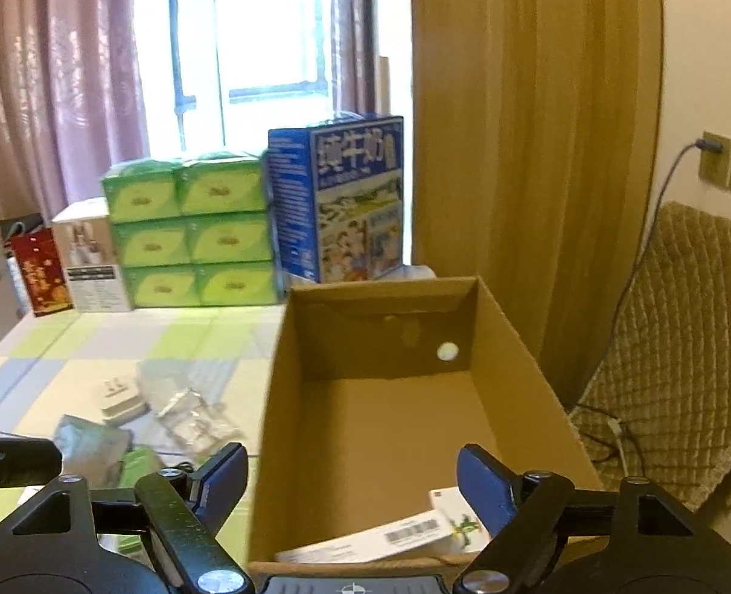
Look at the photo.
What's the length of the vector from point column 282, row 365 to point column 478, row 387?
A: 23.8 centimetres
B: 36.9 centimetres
A
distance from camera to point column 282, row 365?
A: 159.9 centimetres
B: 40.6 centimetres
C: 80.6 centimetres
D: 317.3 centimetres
B
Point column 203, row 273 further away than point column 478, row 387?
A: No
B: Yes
B
